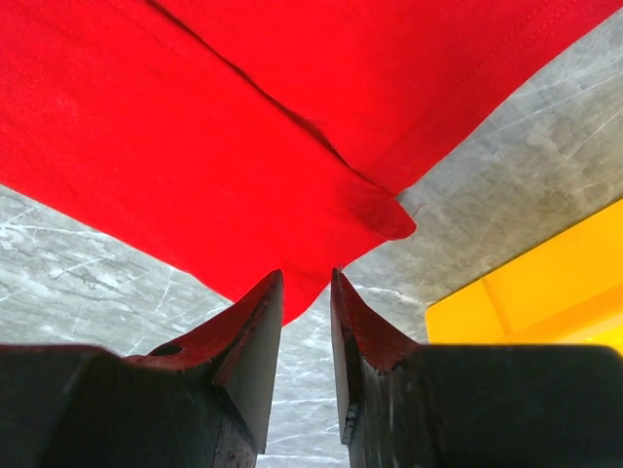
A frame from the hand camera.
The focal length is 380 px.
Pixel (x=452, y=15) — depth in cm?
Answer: In this image, the depth of pixel (x=452, y=15) is roughly 13.6 cm.
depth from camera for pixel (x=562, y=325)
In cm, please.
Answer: Pixel (x=562, y=325) has a depth from the camera of 17.0 cm.
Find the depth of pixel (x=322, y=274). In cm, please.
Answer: Pixel (x=322, y=274) appears at a camera distance of 22.5 cm.
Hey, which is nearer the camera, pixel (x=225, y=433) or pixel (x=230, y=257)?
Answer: Depth-wise, of pixel (x=225, y=433) and pixel (x=230, y=257), the nearer is pixel (x=225, y=433).
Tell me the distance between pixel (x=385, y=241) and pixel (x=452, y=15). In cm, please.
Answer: Straight-line distance, pixel (x=385, y=241) to pixel (x=452, y=15): 11.0 cm.
